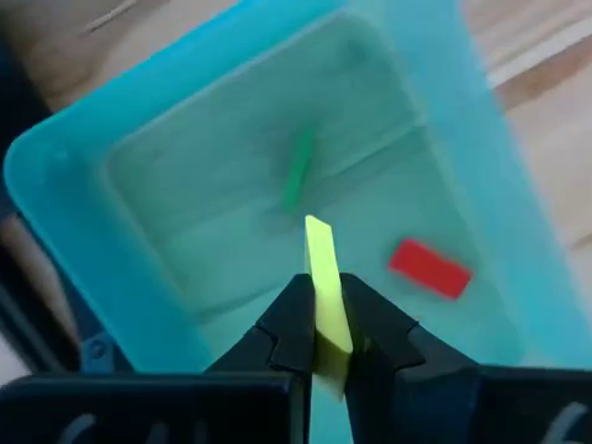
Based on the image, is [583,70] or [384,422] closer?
[384,422]

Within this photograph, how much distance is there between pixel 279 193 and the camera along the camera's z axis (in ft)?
0.751

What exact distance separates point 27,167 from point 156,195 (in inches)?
2.73

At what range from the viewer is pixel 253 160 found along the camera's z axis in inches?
8.86

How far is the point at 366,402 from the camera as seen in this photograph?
7.2cm

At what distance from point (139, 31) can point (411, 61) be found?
0.145 meters

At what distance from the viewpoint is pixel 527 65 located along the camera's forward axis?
0.707 feet

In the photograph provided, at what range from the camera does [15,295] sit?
0.231 metres

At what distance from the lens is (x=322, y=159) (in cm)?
22.5

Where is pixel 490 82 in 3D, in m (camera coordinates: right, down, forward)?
(0.105, -0.076, 0.217)

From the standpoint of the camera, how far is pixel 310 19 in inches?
8.27

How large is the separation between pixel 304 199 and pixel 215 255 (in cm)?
6.2

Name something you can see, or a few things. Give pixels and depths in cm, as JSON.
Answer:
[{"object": "yellow eraser", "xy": [320, 265], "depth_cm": 10.3}, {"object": "red eraser", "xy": [432, 268], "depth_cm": 23.3}, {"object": "green eraser", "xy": [295, 173], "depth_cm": 22.5}]

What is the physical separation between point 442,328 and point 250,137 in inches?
6.44

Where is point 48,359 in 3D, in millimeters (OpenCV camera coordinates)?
(-149, 83, 236)

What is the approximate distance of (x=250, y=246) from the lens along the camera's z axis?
0.771 ft

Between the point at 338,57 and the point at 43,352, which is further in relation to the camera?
the point at 43,352

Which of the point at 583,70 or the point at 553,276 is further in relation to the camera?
the point at 553,276
